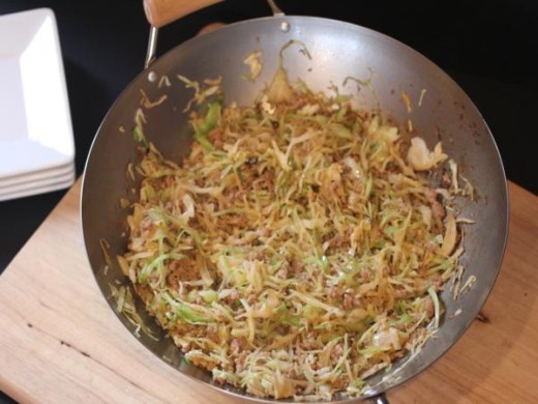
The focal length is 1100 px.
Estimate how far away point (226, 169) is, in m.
0.91
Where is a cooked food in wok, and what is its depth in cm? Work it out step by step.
Pixel: (294, 239)
Endpoints: (129, 230), (461, 252)
Apparent span = sqrt((461 - 129)^2 + (252 - 230)^2) = 333 px
Physical span ≈ 26.5 cm
Distance from the camera = focal length * physical span / apparent span = 1100 * 26.5 / 333 = 87.5 cm
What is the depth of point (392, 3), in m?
1.03
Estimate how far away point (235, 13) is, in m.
1.07
